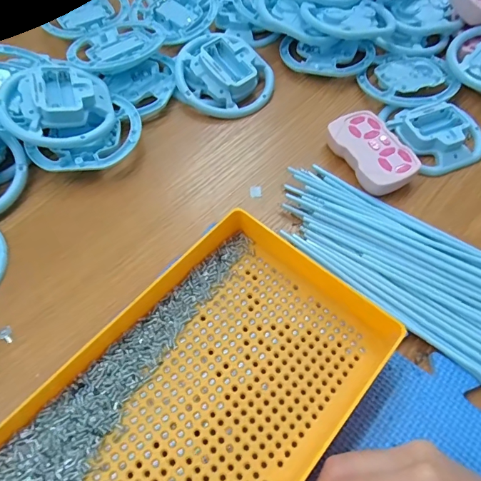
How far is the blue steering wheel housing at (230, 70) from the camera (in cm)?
42.3
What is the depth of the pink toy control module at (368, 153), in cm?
37.8
